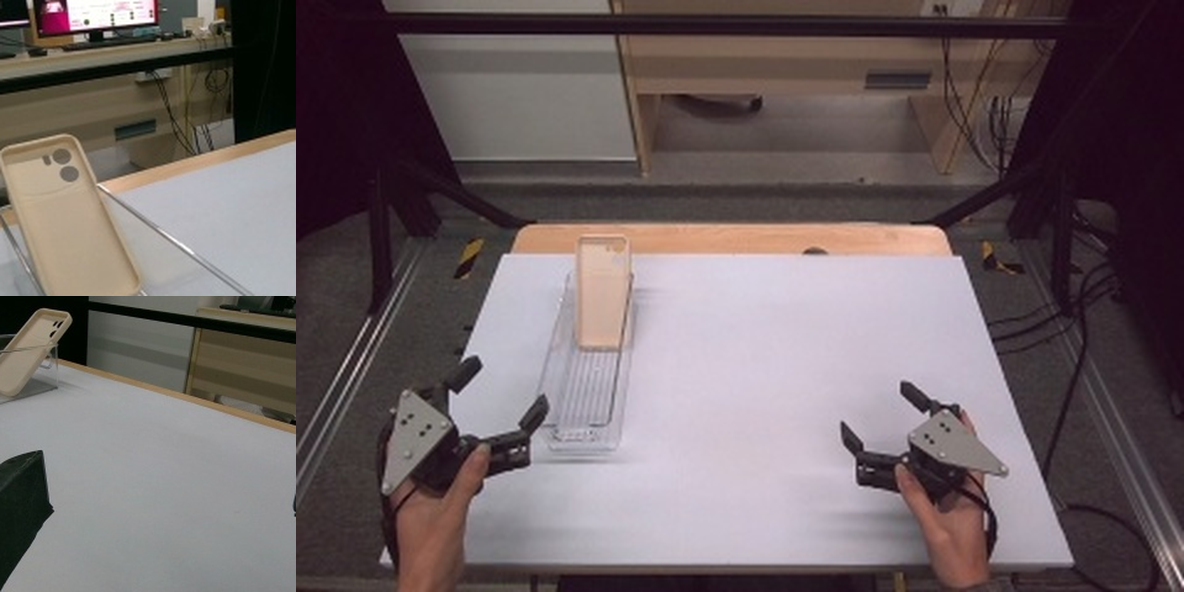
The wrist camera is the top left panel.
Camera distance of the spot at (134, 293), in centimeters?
31 cm
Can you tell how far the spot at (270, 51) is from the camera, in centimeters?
155 cm
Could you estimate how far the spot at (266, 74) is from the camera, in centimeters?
157 cm
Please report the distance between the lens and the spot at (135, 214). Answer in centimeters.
30 cm
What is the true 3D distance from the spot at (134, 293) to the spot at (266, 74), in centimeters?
141 cm
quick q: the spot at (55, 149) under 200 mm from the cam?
No
